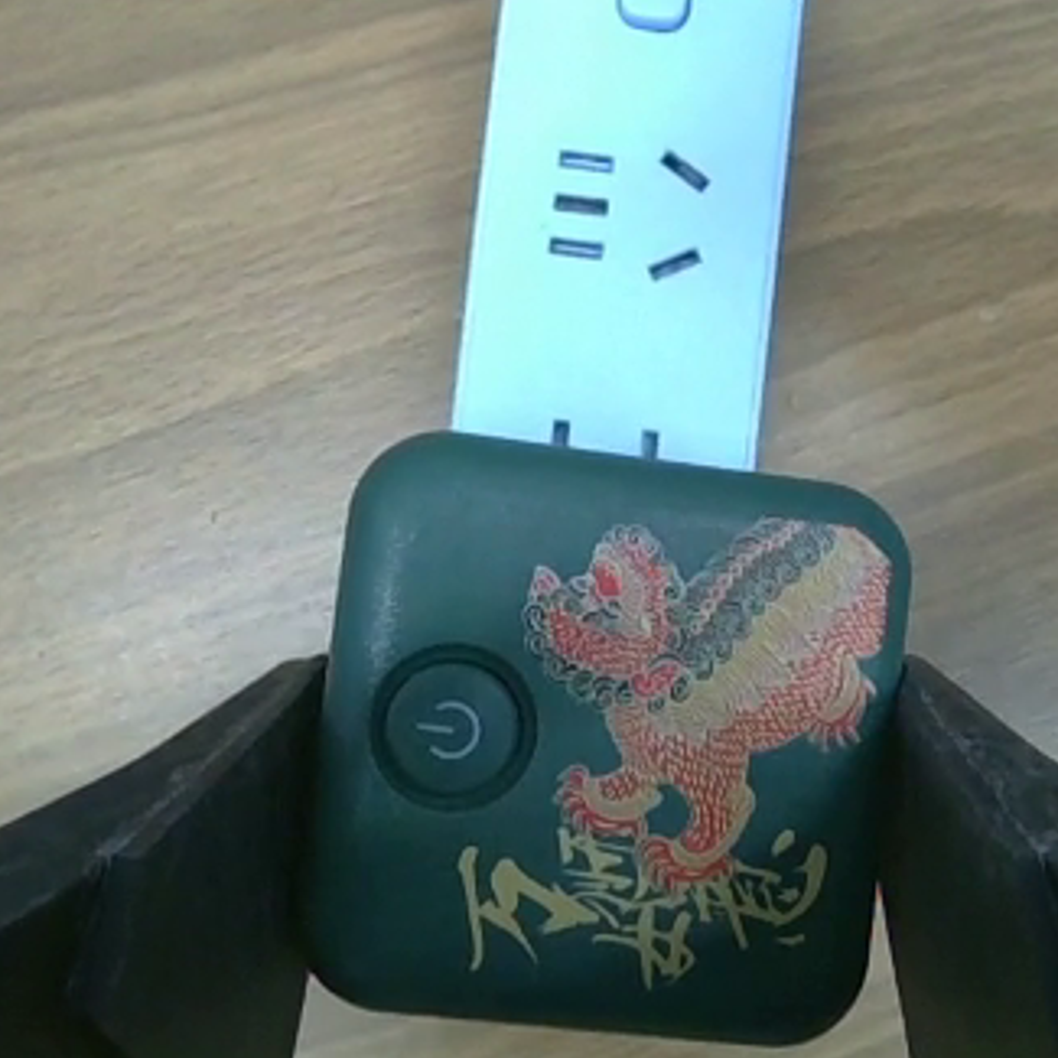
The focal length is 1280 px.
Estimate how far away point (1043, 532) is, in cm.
21.2
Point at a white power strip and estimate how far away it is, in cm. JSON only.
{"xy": [629, 206], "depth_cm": 17.9}
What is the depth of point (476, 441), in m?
0.127
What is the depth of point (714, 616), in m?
0.123
